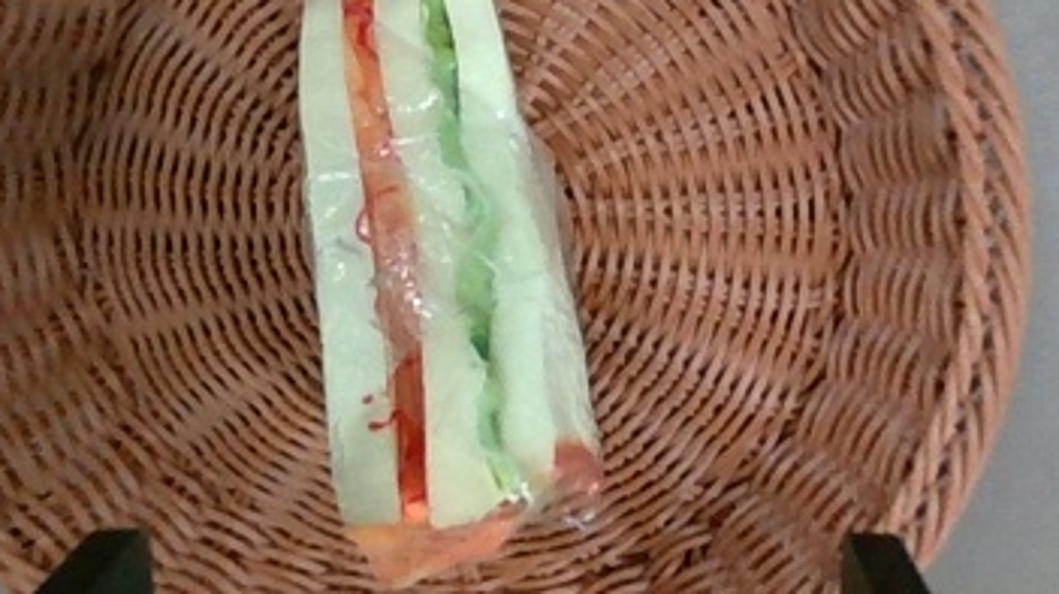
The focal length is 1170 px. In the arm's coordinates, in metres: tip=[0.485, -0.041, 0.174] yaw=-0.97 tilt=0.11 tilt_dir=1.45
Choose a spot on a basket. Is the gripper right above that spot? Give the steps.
Basket: at (828, 46)
Going straight down, the gripper lands at: (555, 419)
Offset right in the image ~ 0.061 m
Offset up in the image ~ 0.072 m
Image right, in the arm's axes = (cos(yaw), sin(yaw)) = (cos(-0.97), sin(-0.97)) = (0.565, -0.825)
Image up, in the arm's axes = (-sin(yaw), cos(yaw)) = (0.825, 0.565)
Move = offset right * image right + offset up * image up = 0.061 * (0.565, -0.825) + 0.072 * (0.825, 0.565) = (0.094, -0.010) m
New position = tip + move = (0.485, -0.041) + (0.094, -0.010) = (0.579, -0.051) m
Length of the move = sqrt(0.094**2 + (-0.010)**2) = 0.095 m
Lined up (within 0.02 m)? 0.095 >= 0.02, so no
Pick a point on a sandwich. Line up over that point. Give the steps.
Sandwich: at (442, 254)
Going straight down, the gripper lands at: (555, 419)
Offset right in the image ~ -0.025 m
Offset up in the image ~ 0.028 m
Image right, in the arm's axes = (cos(yaw), sin(yaw)) = (cos(-0.97), sin(-0.97)) = (0.565, -0.825)
Image up, in the arm's axes = (-sin(yaw), cos(yaw)) = (0.825, 0.565)
Move = offset right * image right + offset up * image up = -0.025 * (0.565, -0.825) + 0.028 * (0.825, 0.565) = (0.009, 0.036) m
New position = tip + move = (0.485, -0.041) + (0.009, 0.036) = (0.494, -0.005) m
Length of the move = sqrt(0.009**2 + 0.036**2) = 0.037 m
Lined up to begin with (within 0.02 m)? 0.037 >= 0.02, so no
